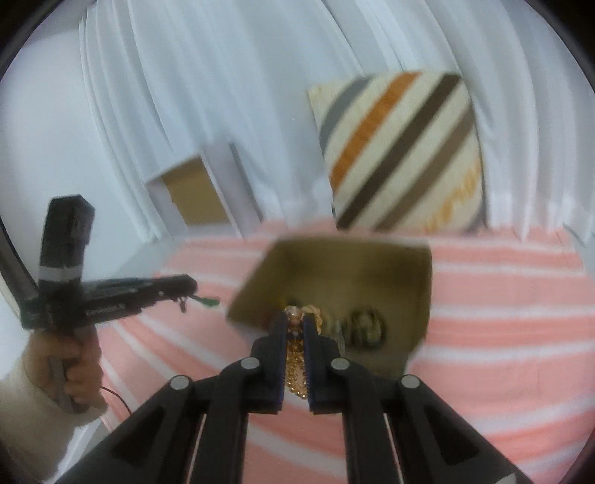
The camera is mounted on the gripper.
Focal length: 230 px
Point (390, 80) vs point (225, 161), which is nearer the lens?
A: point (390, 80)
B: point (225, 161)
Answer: A
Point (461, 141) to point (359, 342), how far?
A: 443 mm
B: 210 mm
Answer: A
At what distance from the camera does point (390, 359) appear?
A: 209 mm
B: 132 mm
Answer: A
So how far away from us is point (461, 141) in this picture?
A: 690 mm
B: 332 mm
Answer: B
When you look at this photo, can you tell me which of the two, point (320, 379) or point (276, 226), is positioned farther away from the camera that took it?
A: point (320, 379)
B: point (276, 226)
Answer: B
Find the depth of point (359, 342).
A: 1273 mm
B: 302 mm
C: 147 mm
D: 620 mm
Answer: B
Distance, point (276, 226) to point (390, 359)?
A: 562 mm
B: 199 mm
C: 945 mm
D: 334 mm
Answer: A
